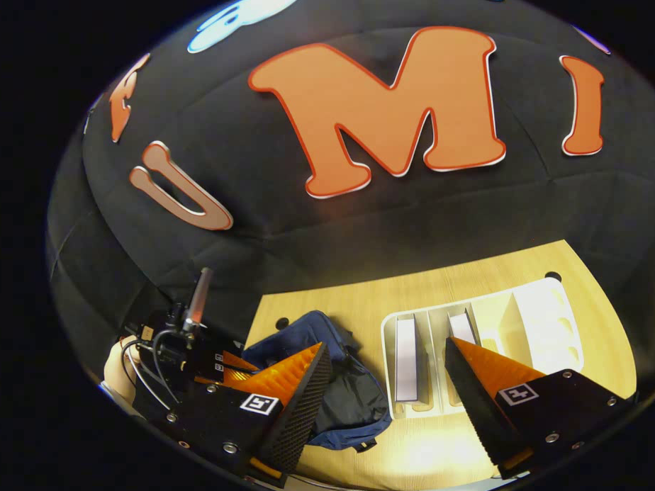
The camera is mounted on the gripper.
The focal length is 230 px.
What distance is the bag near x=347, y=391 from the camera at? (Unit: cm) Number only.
37.5
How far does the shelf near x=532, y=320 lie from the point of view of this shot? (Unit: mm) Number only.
258
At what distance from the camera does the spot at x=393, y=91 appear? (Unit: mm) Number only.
238
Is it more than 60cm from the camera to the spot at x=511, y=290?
No
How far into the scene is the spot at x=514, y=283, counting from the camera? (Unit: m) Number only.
0.434
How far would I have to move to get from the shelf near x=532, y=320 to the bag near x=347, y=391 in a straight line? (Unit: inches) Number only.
15.4
